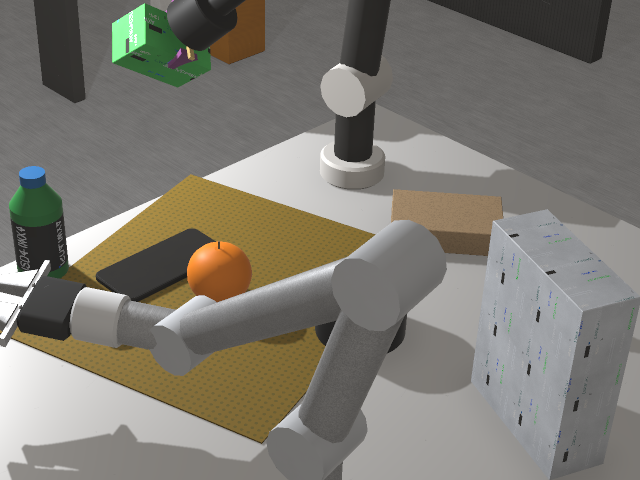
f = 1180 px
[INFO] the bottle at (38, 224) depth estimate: 1.4 m.
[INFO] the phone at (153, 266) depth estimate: 1.4 m.
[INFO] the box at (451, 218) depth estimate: 1.5 m.
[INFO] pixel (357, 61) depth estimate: 1.5 m.
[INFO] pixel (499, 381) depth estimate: 1.2 m.
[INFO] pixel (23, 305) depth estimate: 1.2 m.
